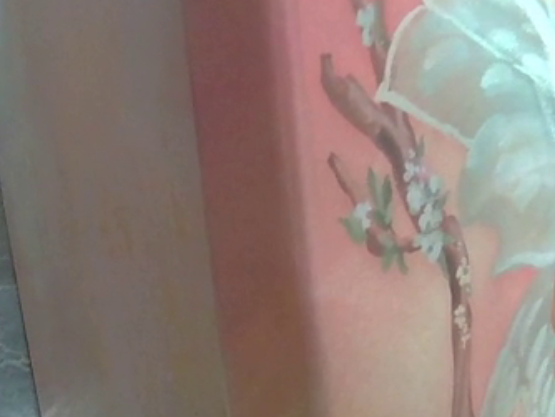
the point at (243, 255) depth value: 66 millimeters
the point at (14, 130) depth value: 111 millimeters
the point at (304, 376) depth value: 64 millimeters
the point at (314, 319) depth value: 63 millimeters
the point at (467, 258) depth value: 79 millimeters
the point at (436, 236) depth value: 75 millimeters
